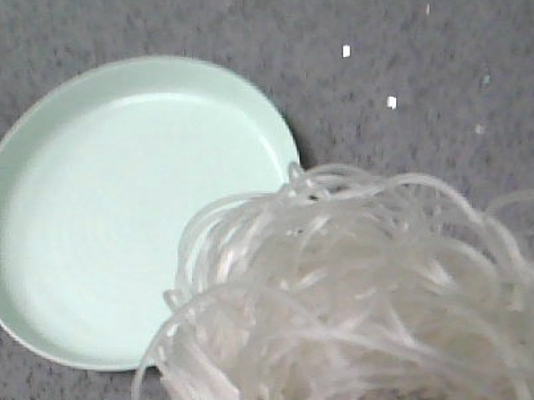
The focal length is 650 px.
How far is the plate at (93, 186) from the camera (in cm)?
36.2
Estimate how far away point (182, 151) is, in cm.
38.4
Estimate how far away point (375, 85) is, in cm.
39.4
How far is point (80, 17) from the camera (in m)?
0.440
